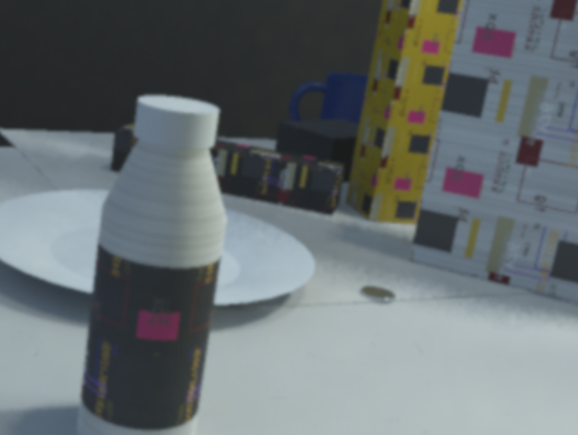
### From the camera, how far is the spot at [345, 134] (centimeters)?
It's about 85.3 centimetres away.

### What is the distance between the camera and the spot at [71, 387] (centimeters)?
Somewhere near 39.2 centimetres.

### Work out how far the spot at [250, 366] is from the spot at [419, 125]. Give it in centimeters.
Estimated: 33.8 centimetres.

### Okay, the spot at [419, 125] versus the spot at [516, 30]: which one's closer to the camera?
Pretty sure it's the spot at [516, 30].

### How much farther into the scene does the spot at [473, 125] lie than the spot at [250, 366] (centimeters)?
About 17.3 centimetres.

